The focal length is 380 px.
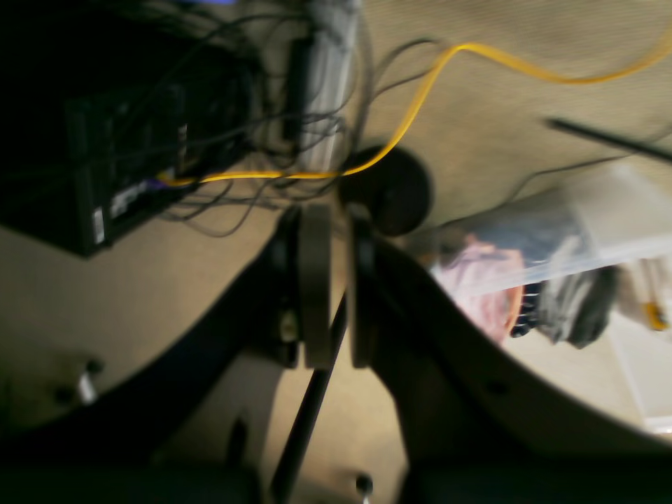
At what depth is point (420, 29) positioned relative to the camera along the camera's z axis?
1.513ft

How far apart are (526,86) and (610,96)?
0.311 ft

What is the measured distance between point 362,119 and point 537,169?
0.241 m

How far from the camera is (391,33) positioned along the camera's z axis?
1.544ft

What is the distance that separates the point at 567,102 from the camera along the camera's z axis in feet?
1.516

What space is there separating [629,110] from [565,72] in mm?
89

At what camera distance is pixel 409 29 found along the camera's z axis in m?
0.464

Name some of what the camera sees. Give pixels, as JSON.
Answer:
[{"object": "yellow cable", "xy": [423, 92]}, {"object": "black box", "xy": [117, 168]}, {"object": "clear plastic bin", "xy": [649, 301]}]

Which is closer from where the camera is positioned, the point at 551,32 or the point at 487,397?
the point at 487,397

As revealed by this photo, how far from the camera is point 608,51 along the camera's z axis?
1.406 ft

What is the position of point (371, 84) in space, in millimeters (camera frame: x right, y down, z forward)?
(46, -219, 503)

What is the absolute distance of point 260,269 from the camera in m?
0.089

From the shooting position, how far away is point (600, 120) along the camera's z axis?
46.2cm

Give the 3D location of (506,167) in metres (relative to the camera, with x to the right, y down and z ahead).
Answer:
(0.227, -0.112, 0.512)

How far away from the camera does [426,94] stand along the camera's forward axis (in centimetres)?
49.3

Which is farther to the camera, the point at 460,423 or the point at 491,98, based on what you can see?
the point at 491,98

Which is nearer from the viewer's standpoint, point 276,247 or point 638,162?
point 276,247

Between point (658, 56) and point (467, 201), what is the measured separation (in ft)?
0.843
